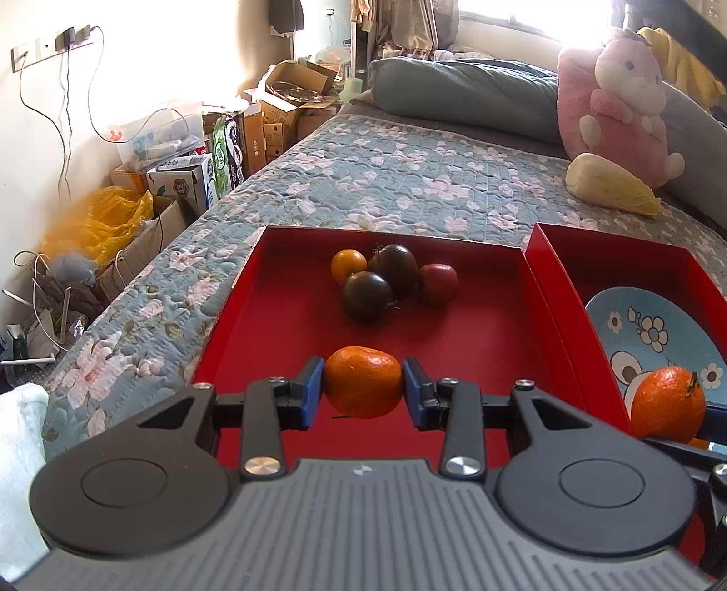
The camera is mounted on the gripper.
Q1. Depth to the mandarin at [362, 382], please. A rough figure will do.
A1. Approximately 0.13 m.

Q2. How far does the yellow bag at [114, 218] lie from the point of view of this shot? A rough figure will do.
A2. Maybe 0.84 m.

Q3. The mandarin at [362, 382] and the yellow bag at [114, 218]: distance? A rough figure will do.
A3. My estimate is 1.08 m.

Q4. Compute the depth of point [409, 423] in camera coordinates. A rough figure will do.
A4. Looks like 0.19 m.

